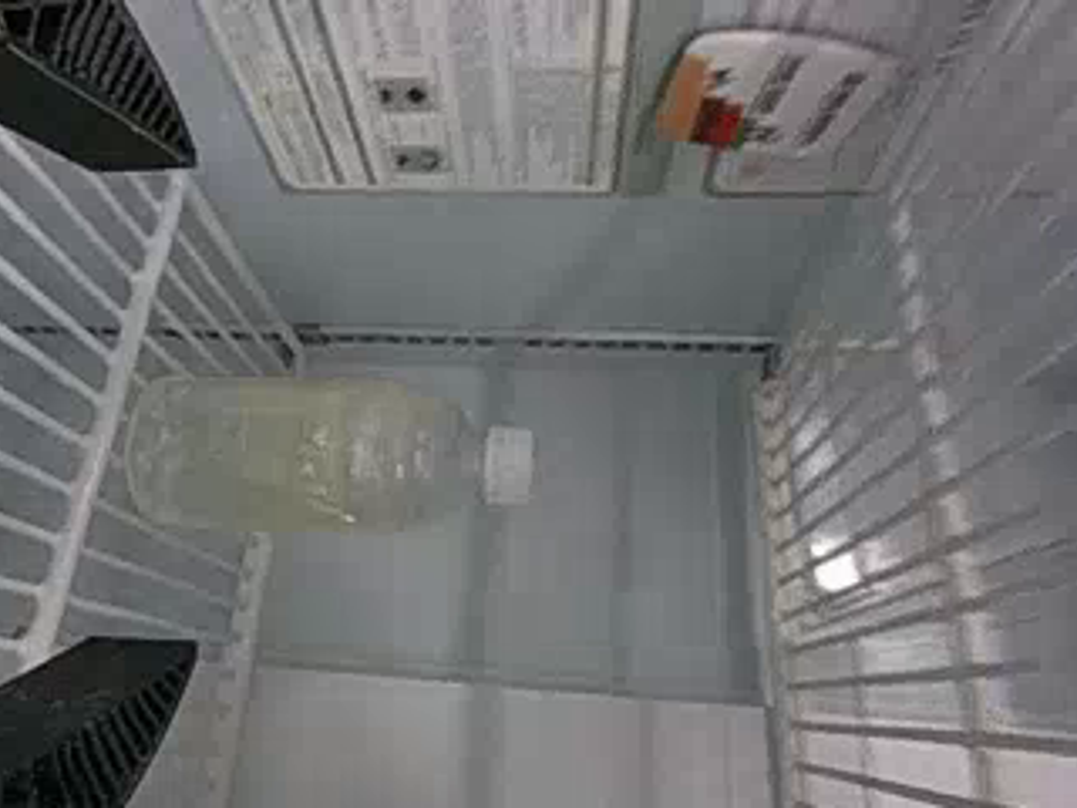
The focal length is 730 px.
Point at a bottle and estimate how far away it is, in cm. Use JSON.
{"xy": [304, 452], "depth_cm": 26.4}
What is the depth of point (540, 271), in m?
0.363
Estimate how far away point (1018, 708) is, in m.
0.357
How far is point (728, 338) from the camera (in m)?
0.401
